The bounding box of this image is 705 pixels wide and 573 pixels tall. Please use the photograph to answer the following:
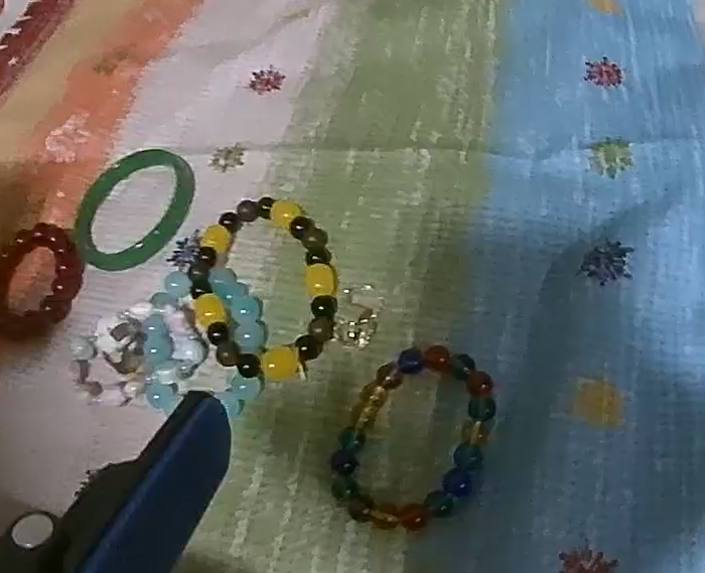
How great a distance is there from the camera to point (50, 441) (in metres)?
0.249

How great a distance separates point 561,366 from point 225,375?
132 mm

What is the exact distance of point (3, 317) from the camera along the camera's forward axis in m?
0.295

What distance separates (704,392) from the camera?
0.189 metres

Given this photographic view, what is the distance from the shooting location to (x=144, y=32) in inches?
16.18

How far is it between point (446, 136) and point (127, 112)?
0.675 ft

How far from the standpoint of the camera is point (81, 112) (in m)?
0.377

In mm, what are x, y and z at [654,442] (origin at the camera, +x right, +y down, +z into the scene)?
(99, 55, 186)

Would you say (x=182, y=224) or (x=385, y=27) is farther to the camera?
(x=385, y=27)

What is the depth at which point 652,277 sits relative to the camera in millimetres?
217

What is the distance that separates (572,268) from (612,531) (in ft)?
0.337

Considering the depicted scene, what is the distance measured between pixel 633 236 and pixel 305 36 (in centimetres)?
23.5

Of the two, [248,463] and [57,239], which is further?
[57,239]

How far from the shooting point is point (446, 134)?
286 mm

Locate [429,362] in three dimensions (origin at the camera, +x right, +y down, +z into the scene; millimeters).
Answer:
(28, 28, 225)

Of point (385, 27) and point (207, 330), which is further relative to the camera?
point (385, 27)

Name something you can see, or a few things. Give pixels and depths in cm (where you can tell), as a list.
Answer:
- others (265, 287): 26.6 cm
- multicolour bracelet (415, 437)

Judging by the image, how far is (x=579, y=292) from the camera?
0.730 ft
